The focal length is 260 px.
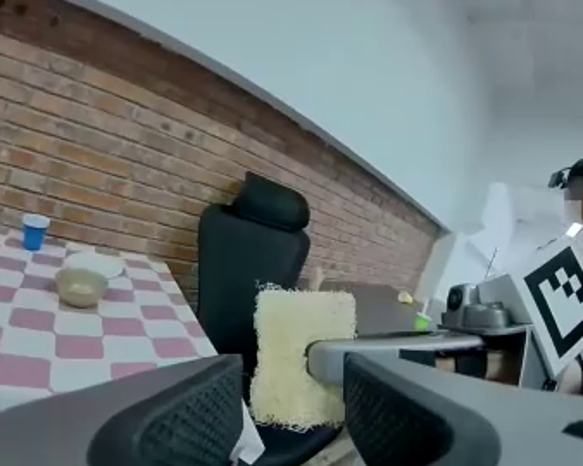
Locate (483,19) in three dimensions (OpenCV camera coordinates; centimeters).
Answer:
(157.7, -176.1, 148.7)

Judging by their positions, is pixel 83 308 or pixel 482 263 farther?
pixel 482 263

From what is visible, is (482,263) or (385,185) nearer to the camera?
(385,185)

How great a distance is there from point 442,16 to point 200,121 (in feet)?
5.91

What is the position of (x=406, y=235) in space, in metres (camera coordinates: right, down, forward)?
(0.968, 0.022, 2.095)

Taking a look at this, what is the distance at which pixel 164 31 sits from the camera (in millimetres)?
586

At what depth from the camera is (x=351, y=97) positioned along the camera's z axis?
3.509 ft

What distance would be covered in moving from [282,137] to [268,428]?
44.13 inches

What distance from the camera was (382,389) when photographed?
0.07 metres

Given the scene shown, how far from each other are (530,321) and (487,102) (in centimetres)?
320.1

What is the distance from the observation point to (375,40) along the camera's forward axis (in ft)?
3.45

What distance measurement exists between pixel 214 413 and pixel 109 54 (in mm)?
977

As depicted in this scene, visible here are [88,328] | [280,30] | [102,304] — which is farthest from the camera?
[280,30]

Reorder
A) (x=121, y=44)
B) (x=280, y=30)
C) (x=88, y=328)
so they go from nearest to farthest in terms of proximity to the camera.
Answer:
(x=88, y=328)
(x=121, y=44)
(x=280, y=30)

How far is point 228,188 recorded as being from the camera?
1.02m

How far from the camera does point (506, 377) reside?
0.11 meters

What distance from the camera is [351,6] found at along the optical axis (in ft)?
2.98

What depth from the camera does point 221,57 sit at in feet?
2.31

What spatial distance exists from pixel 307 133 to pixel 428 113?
3.091 ft

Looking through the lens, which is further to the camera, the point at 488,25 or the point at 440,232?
the point at 440,232

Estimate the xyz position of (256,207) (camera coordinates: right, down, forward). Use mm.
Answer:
(-131, -93, 957)

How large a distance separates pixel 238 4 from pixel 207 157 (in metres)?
0.54

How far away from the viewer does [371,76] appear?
3.632ft
